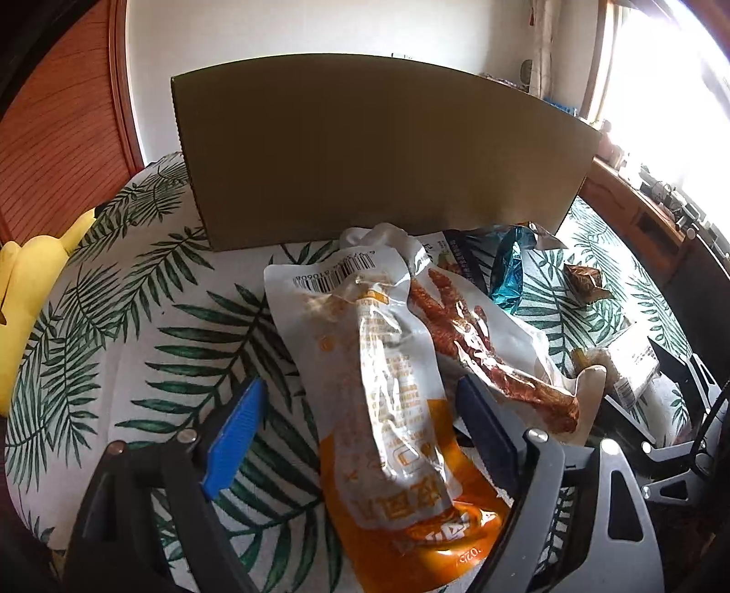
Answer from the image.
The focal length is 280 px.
Prompt: Which of these two is further from the camera: the surface at (405,460), the surface at (456,145)?
Response: surface at (456,145)

Prompt: depth from camera for the surface at (214,247)
I need it in cm. Leave out the unit.
Response: 16.8

Prompt: depth of the surface at (378,87)
I need it in cm. Leave out the unit.
Response: 10.7

